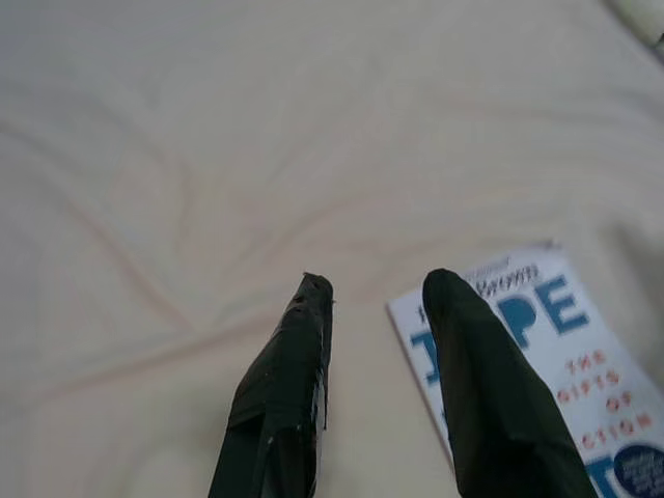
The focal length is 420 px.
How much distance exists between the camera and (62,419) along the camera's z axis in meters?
0.346

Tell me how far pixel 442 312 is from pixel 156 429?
1.062 feet

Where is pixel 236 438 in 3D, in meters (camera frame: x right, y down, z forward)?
(-0.015, 0.028, 0.063)

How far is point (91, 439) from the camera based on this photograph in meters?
0.337

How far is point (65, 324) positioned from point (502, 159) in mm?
449

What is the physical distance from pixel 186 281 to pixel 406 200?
0.733 feet

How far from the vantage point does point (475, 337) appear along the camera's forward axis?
7.7 cm

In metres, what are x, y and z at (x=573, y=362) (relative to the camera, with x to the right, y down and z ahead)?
(0.172, 0.082, 0.307)

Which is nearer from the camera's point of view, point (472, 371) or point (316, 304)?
point (472, 371)

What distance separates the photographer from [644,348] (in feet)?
1.063

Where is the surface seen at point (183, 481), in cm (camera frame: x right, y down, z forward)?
(-11.6, 17.5, 31.7)

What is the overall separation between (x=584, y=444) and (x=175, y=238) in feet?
1.251

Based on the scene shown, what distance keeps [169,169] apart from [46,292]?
0.561ft

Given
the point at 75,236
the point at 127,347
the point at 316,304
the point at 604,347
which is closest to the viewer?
the point at 316,304

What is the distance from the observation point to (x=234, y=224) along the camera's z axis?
0.420 m

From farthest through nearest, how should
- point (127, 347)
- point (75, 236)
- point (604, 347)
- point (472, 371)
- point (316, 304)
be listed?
point (75, 236) > point (127, 347) > point (604, 347) > point (316, 304) > point (472, 371)

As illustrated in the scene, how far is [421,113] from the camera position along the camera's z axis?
0.471 meters

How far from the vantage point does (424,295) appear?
10.8cm

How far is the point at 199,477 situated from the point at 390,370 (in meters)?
0.166

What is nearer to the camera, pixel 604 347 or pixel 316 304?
pixel 316 304

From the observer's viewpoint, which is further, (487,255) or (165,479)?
(487,255)

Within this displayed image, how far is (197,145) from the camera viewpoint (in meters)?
0.477

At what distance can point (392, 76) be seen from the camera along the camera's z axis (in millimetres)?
506
